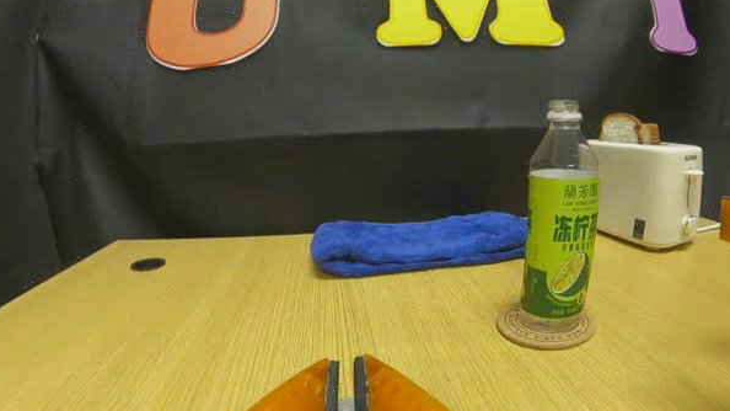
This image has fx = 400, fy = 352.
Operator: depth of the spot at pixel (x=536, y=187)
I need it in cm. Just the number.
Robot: 27.5
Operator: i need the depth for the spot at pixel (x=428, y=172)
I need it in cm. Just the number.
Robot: 64.4
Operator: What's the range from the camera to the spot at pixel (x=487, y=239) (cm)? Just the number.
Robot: 49.3
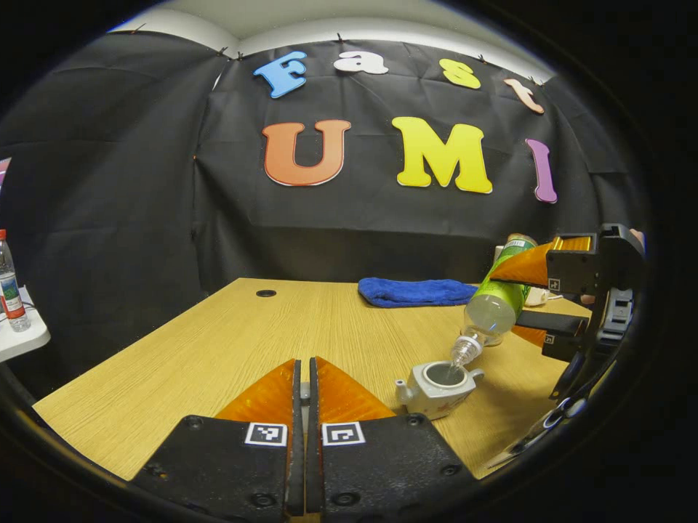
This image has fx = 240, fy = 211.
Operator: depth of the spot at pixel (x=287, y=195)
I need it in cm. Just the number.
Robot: 71.2
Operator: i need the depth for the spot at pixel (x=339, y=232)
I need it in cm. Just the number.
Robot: 70.8
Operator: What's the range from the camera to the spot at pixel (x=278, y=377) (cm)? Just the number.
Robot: 11.3
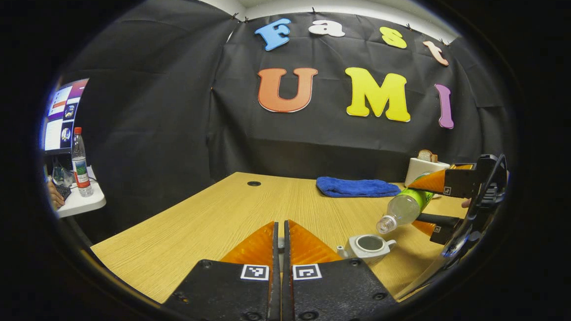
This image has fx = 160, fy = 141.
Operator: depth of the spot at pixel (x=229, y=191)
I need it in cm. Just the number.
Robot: 49.2
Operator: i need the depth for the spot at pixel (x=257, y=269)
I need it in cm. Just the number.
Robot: 6.4
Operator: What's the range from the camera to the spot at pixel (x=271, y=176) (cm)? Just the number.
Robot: 74.1
